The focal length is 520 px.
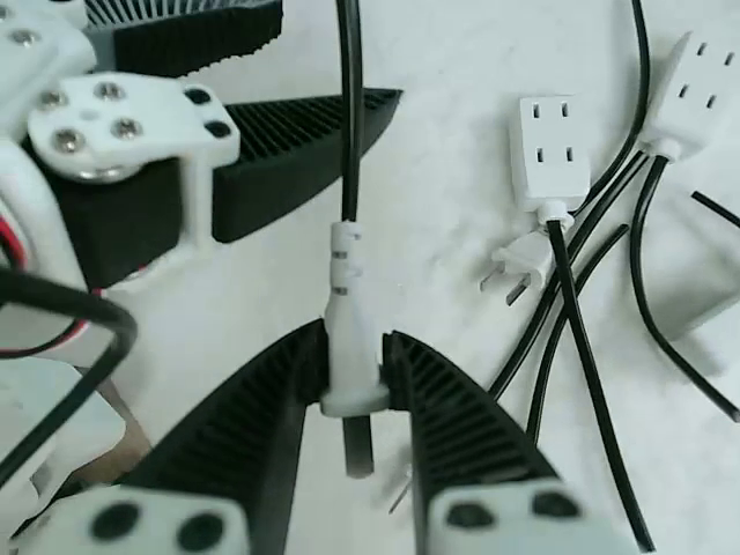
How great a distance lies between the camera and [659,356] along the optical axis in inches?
8.40

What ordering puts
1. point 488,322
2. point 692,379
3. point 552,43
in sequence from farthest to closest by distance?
point 552,43, point 488,322, point 692,379

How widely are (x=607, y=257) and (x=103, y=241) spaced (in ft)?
0.655

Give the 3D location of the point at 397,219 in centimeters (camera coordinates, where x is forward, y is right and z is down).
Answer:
(23.8, 0.8, -2.7)

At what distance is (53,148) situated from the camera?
82 millimetres

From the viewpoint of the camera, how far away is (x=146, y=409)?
0.223 m

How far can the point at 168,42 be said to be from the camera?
130mm

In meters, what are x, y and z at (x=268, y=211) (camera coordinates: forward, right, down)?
(0.112, -0.024, -0.014)

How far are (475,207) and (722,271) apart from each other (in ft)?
0.348

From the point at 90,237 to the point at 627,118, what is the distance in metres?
0.236

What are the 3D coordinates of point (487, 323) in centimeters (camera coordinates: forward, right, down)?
(22.2, 4.6, 1.9)

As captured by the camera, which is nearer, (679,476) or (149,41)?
(149,41)

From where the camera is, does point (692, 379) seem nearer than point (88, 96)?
No

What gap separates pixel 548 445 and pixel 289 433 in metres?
0.139

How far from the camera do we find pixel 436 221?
0.236 m

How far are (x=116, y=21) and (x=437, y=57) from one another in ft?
0.572

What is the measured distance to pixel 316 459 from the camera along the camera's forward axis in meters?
0.212

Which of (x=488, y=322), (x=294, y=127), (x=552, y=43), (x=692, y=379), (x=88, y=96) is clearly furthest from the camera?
(x=552, y=43)

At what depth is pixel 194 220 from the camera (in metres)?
0.102

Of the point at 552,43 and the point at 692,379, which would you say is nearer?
the point at 692,379

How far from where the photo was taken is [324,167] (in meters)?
0.120

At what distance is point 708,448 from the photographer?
0.665 feet

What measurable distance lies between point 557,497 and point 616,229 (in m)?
0.179
